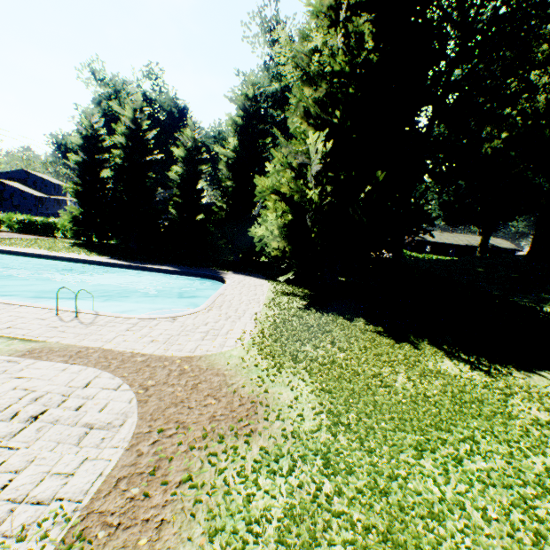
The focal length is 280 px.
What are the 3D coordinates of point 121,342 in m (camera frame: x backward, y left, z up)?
(-8.44, 4.55, -2.01)

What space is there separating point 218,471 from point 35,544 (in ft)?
7.22

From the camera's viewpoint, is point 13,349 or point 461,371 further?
point 461,371

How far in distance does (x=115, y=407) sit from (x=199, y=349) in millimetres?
3020

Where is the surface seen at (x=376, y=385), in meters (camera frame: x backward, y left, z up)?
(-7.56, -2.72, -2.96)

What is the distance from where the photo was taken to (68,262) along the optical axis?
2053 centimetres

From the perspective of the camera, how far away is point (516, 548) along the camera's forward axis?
150 inches

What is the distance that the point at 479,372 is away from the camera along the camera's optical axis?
30.1ft

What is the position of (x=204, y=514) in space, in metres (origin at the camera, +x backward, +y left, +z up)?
(-3.83, 0.95, -3.23)

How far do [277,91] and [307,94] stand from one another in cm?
1607

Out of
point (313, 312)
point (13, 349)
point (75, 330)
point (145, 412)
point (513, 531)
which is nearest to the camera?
point (513, 531)

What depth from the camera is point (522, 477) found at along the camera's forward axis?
5031 mm

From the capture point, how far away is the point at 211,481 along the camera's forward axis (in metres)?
4.32

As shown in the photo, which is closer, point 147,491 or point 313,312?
point 147,491

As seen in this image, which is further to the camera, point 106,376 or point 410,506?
point 106,376

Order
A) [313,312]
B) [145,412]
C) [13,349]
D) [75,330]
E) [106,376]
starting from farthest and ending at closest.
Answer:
1. [313,312]
2. [75,330]
3. [13,349]
4. [106,376]
5. [145,412]

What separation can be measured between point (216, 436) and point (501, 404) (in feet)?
23.9

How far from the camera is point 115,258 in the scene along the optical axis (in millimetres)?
22036

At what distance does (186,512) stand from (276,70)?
37.5 m

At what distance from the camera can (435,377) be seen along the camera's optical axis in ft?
27.5

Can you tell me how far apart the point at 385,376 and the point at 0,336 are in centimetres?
1108

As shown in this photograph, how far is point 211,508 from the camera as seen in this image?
385 centimetres

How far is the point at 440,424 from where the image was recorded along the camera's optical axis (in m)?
6.20
